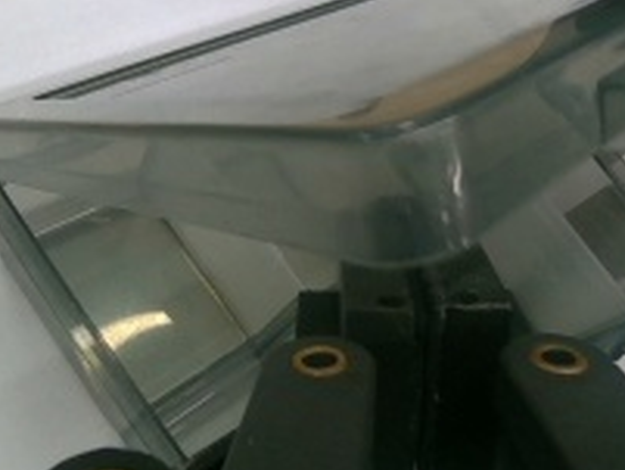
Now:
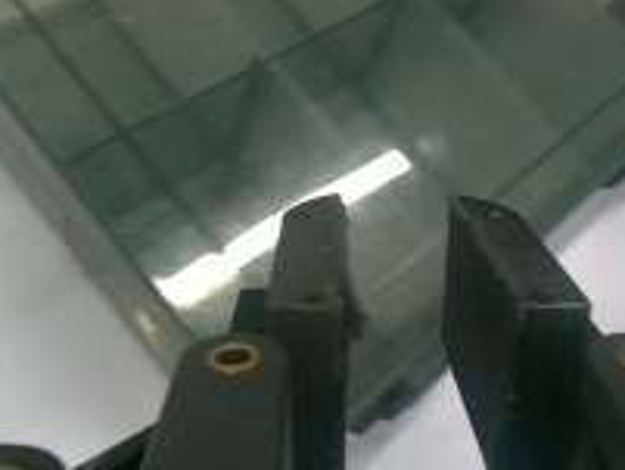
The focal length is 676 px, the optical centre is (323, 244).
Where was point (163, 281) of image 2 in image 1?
hidden
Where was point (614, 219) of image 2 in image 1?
hidden
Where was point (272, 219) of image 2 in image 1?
hidden
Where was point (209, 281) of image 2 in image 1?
hidden
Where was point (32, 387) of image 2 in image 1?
out of view
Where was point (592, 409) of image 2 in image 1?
on the gripper
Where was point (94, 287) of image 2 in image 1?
out of view
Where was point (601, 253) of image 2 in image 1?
hidden
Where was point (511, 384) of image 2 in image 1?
on the gripper
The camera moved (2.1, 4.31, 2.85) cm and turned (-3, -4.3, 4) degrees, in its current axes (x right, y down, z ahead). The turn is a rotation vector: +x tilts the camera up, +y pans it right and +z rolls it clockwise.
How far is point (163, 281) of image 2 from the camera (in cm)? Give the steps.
Same point in image 1: hidden, so can't triangulate
Depth ≈ 15.7 cm
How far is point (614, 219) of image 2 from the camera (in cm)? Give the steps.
Same point in image 1: hidden, so can't triangulate
Depth ≈ 21.0 cm
